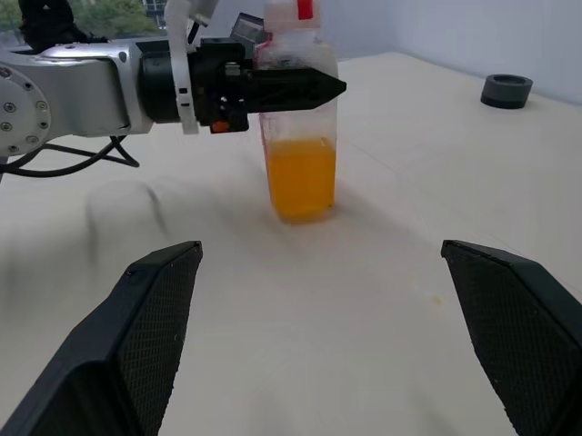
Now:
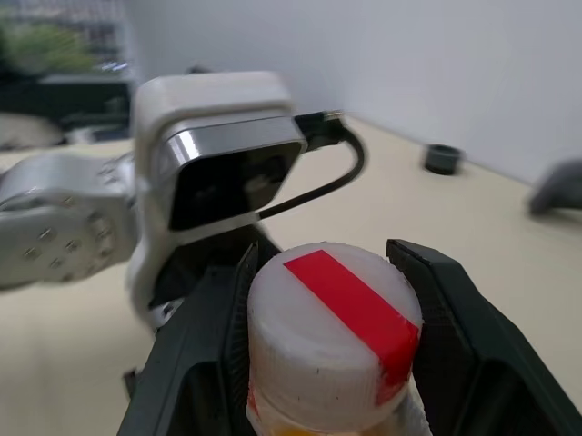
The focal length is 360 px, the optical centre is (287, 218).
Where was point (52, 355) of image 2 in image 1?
[95, 267]
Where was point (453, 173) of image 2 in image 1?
[520, 105]
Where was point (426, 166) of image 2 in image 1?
[487, 100]
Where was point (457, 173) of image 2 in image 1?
[526, 106]
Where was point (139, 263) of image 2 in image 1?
moved
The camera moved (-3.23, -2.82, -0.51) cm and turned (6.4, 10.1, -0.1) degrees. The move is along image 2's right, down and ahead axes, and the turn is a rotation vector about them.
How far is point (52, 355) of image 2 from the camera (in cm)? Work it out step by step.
Match in image 1: (95, 267)
Lens distortion: small
Without the rotation = (95, 267) rotated by (-6.4, -10.1, 0.1) degrees = (-2, 317)
Shift in x = -2 - 52 = -54 px
Pixels from centre = -2 - 287 = -289 px
Depth = (focal length · move right - pixels from centre · move ahead) / shift = (360 · (-3.23) - (-289) · (-0.51)) / (-54) = (-1162.8 - 147.39) / (-54) = -1310.19 / (-54) = 24.3 cm
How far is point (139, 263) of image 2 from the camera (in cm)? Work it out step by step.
Match in image 1: it moved, so can't triangulate
Estimated depth ≈ 15.1 cm
